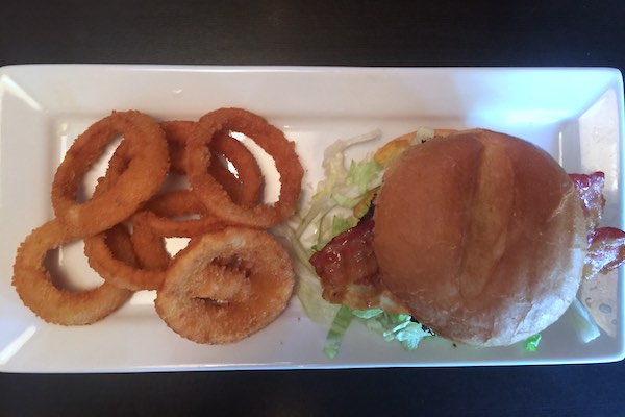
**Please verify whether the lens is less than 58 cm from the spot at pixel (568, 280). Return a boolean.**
true

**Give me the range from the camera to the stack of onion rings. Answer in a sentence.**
The depth is 44.8 cm.

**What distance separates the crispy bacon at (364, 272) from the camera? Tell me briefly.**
Close to 41.0 cm.

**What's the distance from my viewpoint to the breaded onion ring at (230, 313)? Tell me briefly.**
Around 44.2 cm.

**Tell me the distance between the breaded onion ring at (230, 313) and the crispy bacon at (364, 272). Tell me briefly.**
Straight line: 8.0 cm.

